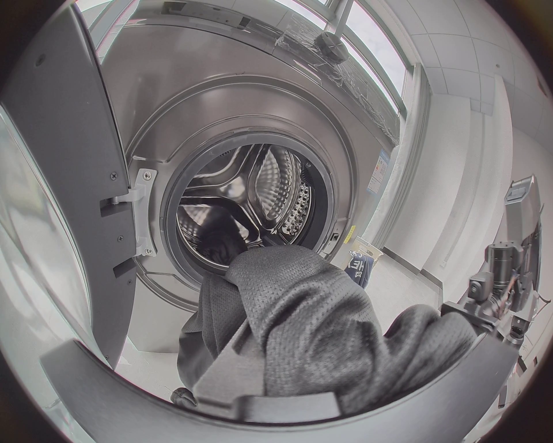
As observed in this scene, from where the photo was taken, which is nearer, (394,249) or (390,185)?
(390,185)

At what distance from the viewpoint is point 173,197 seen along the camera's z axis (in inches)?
6.72

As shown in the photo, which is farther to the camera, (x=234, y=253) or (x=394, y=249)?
(x=394, y=249)

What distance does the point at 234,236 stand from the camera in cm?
46.3

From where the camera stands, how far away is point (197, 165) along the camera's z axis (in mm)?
168

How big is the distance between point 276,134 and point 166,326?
17.22 inches

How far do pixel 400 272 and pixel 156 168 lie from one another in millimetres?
2356

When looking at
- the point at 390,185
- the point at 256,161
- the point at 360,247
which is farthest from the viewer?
the point at 390,185

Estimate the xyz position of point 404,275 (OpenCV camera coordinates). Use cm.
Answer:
(163.8, 70.0, 151.9)

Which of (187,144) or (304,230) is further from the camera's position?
(304,230)

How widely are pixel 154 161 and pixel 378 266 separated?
207.0cm

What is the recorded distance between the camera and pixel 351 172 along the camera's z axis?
285 millimetres

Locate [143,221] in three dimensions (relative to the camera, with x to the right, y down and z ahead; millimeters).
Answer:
(-182, 0, 163)

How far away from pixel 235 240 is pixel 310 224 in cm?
23.5

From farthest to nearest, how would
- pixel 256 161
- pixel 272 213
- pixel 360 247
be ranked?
pixel 360 247, pixel 272 213, pixel 256 161

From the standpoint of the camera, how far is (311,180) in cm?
29.0

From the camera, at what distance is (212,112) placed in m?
0.150

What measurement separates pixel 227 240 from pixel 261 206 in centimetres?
17.9

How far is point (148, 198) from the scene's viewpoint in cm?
15.6

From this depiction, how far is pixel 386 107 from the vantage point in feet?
0.815

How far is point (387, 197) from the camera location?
1.459 meters

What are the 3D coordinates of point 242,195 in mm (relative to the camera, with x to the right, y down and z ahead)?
(-118, -89, 496)

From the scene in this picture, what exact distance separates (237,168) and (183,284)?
361mm
